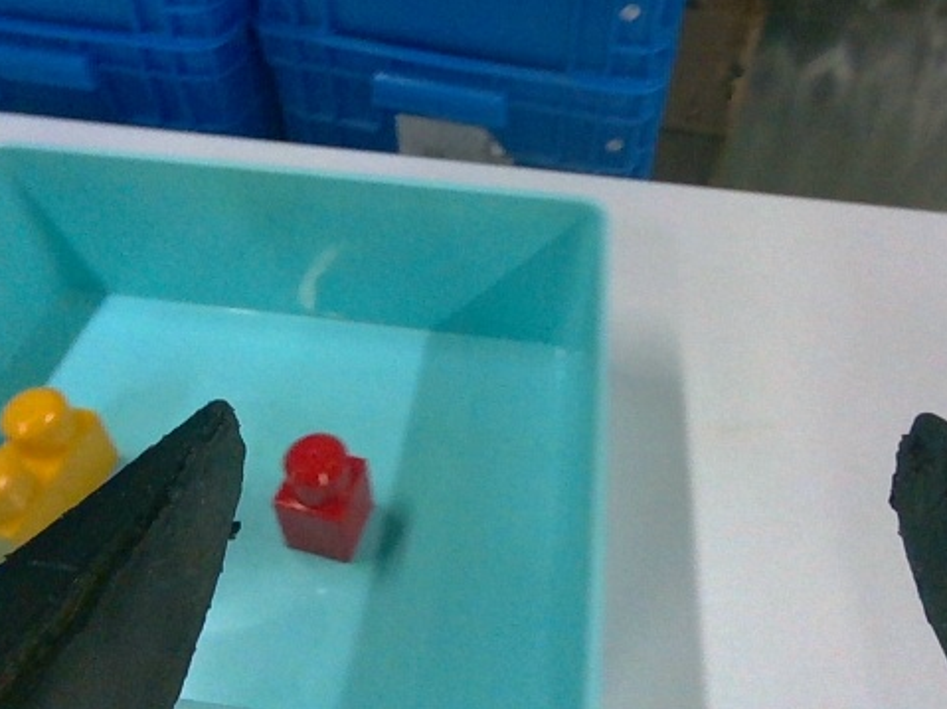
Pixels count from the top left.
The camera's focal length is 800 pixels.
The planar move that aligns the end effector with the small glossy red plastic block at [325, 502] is 78 mm left and 176 mm down.
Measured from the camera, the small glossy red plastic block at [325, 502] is 320 mm away.
